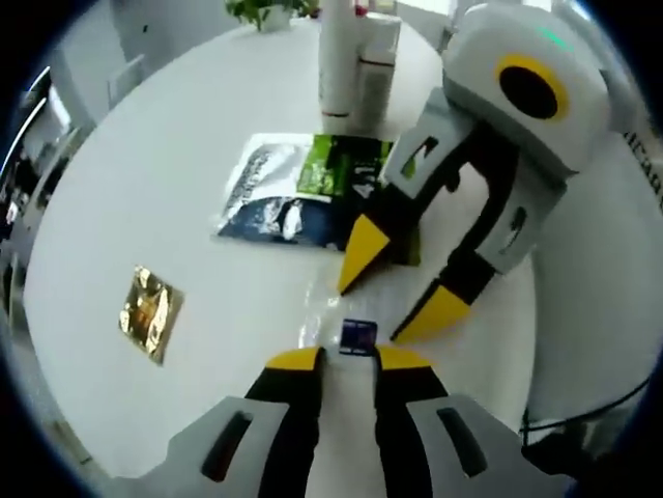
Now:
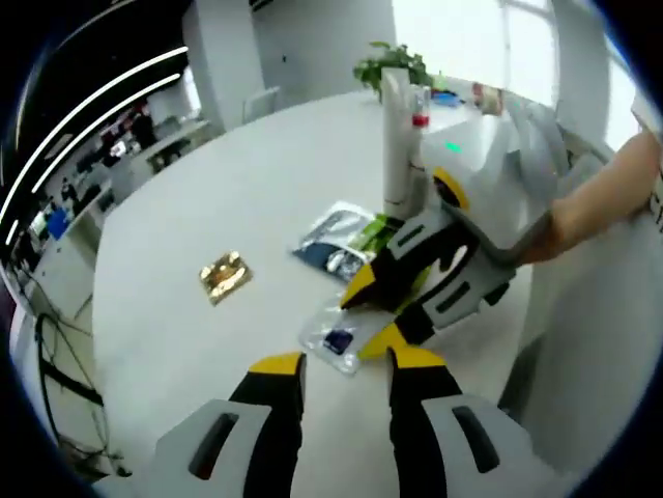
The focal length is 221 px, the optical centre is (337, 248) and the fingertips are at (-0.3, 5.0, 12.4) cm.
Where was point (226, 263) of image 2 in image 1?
[141, 292]
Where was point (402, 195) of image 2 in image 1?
[349, 102]
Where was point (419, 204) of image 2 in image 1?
[375, 111]
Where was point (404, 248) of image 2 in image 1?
[418, 178]
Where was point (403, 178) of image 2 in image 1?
[351, 80]
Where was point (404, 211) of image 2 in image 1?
[354, 123]
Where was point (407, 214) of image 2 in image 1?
[360, 126]
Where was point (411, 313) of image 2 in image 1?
[460, 265]
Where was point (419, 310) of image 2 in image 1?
[470, 258]
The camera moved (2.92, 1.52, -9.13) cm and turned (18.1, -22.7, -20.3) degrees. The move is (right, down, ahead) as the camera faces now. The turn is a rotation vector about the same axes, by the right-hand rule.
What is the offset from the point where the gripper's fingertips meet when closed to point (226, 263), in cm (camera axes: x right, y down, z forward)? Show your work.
Match in image 1: (141, 292)
Lens distortion: too large to triangulate
Depth by eye ≈ 26.5 cm
Right of the camera ≈ -14.5 cm
Down from the camera ≈ 2.0 cm
From the fingertips = (right, down, depth) - fingertips = (-14.5, 2.0, 26.5) - (-0.3, 5.0, 12.4) = (-14.2, -3.0, 14.1) cm
Between the fingers? no
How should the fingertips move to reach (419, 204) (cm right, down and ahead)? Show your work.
Match in image 1: (375, 111)
Lens distortion: significant, but it mostly cancels in the depth
Corrected for the turn = (375, 111) rotated by (-18.1, 22.7, 20.3) degrees = (503, 215)
Parallax in x = 503 - 419 = 84 px
Pixels from centre = 503 - 337 = 166 px
Depth = (focal length · move right - pixels from centre · move ahead) / parallax = (221 · 2.92 - 166 · (-9.13)) / 84 = (645.32 - (-1515.58)) / 84 = 2160.9 / 84 = 25.7 cm
Right of the camera ≈ 10.2 cm
Down from the camera ≈ -5.4 cm
From the fingertips = (right, down, depth) - fingertips = (10.2, -5.4, 25.7) - (-0.3, 5.0, 12.4) = (10.5, -10.4, 13.3) cm
Between the fingers? no
